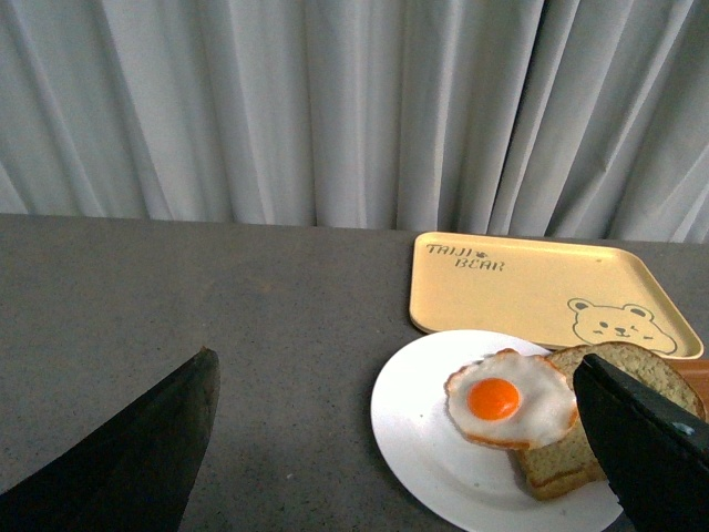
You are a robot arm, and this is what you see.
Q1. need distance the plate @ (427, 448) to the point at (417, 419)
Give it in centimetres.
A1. roughly 2.8 centimetres

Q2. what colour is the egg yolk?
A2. bright orange

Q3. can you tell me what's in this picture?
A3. a fried egg and bread are on a white plate next to a pale yellow tray with a bear drawing, on a dark grey table in front of a grey curtain, with dark gripper fingers at the edges.

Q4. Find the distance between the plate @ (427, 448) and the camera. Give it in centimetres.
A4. roughly 35.6 centimetres

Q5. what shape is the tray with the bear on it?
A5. it's a rectangle with rounded corners.

